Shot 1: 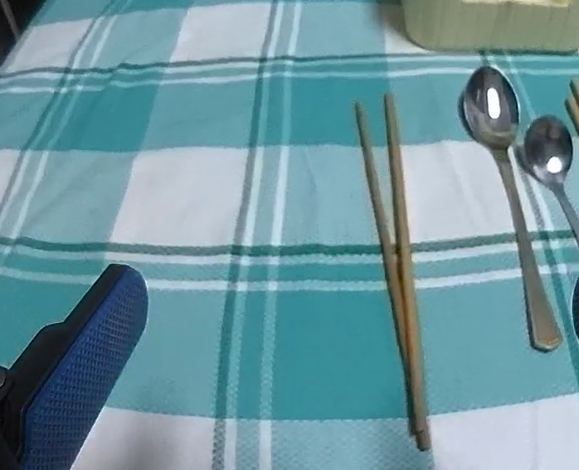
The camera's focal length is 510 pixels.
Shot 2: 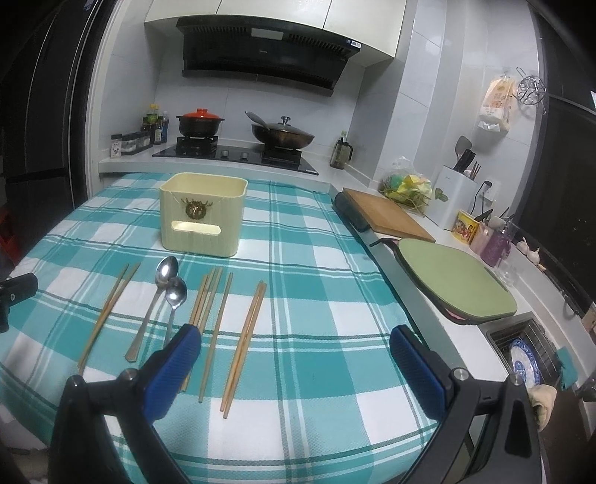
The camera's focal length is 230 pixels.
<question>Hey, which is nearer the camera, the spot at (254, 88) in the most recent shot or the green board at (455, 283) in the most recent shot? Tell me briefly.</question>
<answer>The green board at (455, 283) in the most recent shot, I think.</answer>
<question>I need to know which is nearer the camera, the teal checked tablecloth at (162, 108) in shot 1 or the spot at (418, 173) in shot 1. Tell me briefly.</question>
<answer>Closer: the spot at (418, 173) in shot 1</answer>
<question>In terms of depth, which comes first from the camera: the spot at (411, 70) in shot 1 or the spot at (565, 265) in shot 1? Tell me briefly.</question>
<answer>It's the spot at (565, 265) in shot 1.</answer>
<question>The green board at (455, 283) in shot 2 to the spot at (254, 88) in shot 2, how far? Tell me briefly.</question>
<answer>The distance is about 53.7 inches.</answer>
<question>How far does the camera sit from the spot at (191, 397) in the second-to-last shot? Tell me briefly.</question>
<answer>Close to 9.5 inches.</answer>
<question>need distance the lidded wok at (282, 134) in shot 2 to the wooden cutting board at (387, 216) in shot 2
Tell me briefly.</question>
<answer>They're about 23.8 inches apart.</answer>
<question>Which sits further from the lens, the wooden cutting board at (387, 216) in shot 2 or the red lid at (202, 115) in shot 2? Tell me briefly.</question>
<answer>Probably the red lid.</answer>
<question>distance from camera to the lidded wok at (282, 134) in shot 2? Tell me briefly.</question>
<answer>Maybe 35.8 inches.</answer>
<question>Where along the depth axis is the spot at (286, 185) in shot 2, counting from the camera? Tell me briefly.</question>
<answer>The spot at (286, 185) in shot 2 sits about 33.8 inches away.</answer>
